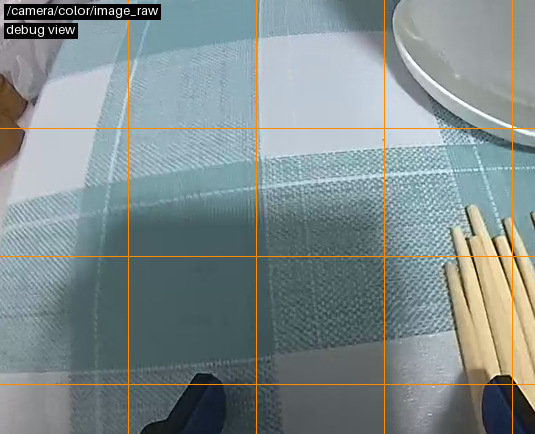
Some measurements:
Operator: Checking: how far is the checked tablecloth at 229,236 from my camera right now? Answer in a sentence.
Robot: The scene depth at the checked tablecloth at 229,236 is 14.3 cm.
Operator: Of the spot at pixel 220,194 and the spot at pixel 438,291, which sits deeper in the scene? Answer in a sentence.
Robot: As for the spot at pixel 220,194 and the spot at pixel 438,291, the farther away is the spot at pixel 220,194.
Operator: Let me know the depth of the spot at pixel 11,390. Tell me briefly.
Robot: The spot at pixel 11,390 sits 12.6 cm from the camera.
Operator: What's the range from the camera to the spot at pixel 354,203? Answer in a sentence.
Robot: The spot at pixel 354,203 is at a depth of 14.3 cm.
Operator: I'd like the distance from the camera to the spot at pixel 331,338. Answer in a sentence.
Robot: The scene depth at the spot at pixel 331,338 is 12.3 cm.
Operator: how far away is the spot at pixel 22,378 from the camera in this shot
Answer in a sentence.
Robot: The z-distance from the camera to the spot at pixel 22,378 is 12.8 cm.
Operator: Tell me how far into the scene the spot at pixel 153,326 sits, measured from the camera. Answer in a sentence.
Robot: Measured from the camera, the spot at pixel 153,326 is 13.2 cm away.
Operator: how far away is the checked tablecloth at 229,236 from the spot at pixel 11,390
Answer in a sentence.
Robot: The direct distance between the spot at pixel 11,390 and the checked tablecloth at 229,236 works out to 10.4 cm.
